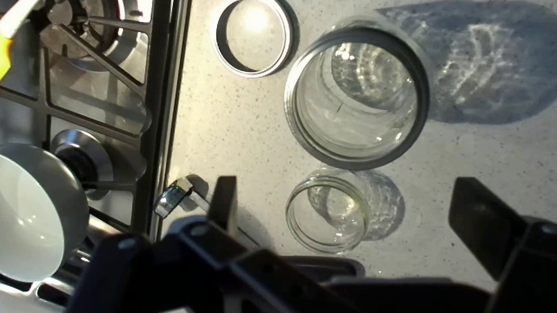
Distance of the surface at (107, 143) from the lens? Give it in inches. 21.9 in
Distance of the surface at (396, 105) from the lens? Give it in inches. 15.7 in
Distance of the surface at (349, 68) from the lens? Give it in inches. 15.8 in
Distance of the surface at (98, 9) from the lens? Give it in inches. 17.6 in
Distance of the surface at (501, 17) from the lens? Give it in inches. 13.9 in
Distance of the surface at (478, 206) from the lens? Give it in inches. 5.6 in
